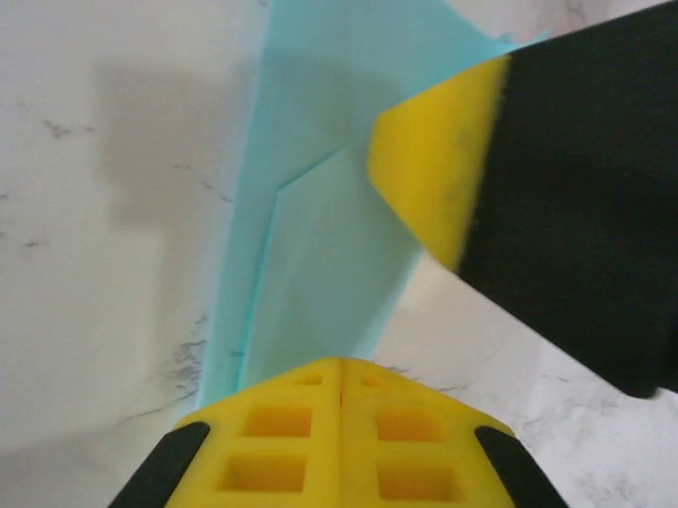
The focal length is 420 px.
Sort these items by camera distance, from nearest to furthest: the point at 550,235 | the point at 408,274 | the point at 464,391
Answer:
the point at 550,235 < the point at 408,274 < the point at 464,391

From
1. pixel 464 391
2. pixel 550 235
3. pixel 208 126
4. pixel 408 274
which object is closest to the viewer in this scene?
pixel 550 235

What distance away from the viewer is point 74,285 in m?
0.071

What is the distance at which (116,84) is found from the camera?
71mm

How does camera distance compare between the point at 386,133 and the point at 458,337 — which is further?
the point at 458,337

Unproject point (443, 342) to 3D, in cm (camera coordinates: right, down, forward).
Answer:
(3.3, 2.8, 13.1)

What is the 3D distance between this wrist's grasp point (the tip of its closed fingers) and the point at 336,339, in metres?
0.013

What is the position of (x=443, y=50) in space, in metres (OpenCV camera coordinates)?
(0.030, -0.058, 0.117)

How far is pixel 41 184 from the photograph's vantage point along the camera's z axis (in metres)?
0.067

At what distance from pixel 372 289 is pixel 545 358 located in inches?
4.06

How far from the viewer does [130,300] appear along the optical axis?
76mm

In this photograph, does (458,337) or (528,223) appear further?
(458,337)

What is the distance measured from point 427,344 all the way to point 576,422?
0.402ft

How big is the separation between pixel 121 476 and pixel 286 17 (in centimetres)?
9.9

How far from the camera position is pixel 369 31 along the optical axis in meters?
0.101

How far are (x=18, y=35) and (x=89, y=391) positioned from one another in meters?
0.059

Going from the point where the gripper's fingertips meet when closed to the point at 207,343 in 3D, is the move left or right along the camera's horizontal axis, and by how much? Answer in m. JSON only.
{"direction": "left", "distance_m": 0.028}

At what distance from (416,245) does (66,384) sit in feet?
0.290

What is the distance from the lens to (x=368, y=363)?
0.087 meters

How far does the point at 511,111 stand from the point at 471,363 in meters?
0.100

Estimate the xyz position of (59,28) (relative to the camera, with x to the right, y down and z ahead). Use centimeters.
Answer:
(-4.5, -3.6, 6.6)

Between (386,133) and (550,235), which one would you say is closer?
(550,235)

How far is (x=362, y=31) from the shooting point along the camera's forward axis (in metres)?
0.100

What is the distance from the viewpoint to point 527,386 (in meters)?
0.164

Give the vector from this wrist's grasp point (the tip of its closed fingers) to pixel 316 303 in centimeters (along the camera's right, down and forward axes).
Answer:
(-0.6, -1.7, 0.5)

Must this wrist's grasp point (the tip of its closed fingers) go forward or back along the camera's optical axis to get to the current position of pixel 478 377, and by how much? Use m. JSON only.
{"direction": "forward", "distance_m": 0.048}

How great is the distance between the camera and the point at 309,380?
0.262 ft
